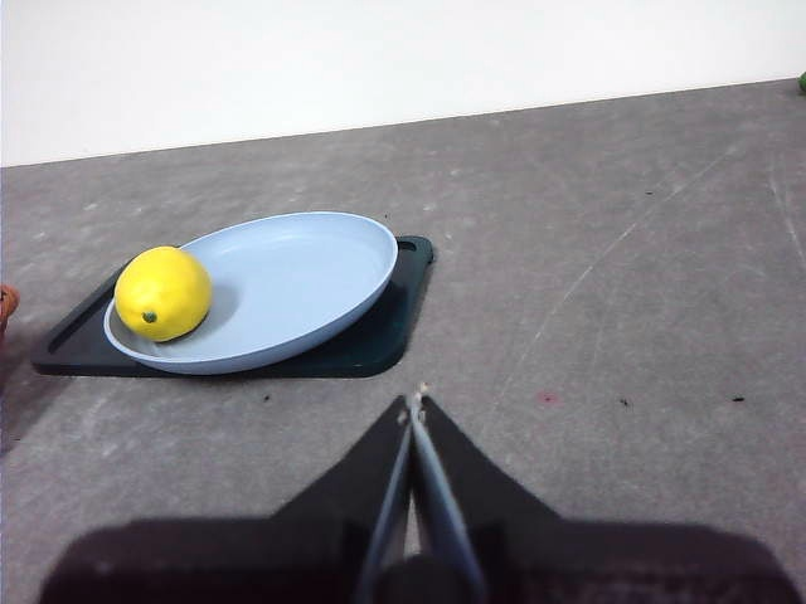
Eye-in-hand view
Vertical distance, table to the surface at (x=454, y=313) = 0 cm
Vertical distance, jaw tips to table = 12 cm
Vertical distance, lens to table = 21 cm
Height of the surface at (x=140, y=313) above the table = 5 cm
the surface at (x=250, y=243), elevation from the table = 2 cm
